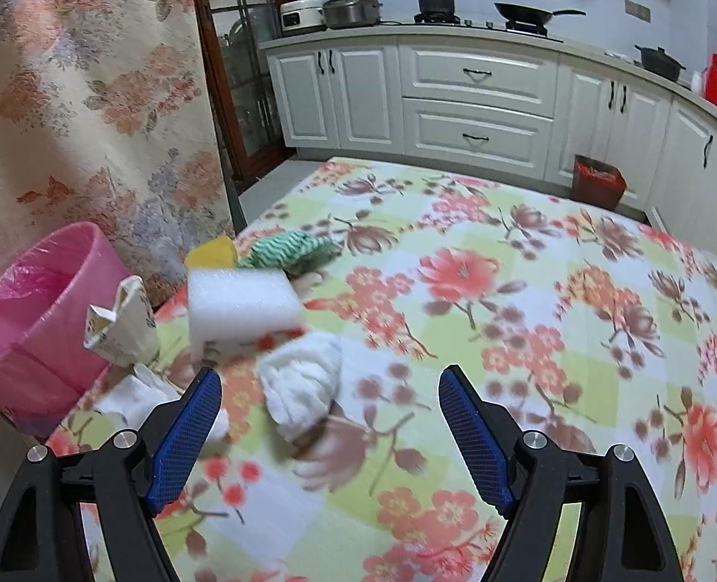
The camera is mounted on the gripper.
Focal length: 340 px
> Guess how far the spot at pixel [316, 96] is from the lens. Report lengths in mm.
It's 1591 mm away.
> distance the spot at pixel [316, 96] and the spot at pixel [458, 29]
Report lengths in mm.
Just about 847 mm.
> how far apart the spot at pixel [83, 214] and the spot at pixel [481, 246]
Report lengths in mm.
Around 525 mm.
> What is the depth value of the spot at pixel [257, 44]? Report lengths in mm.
Estimated at 1630 mm.
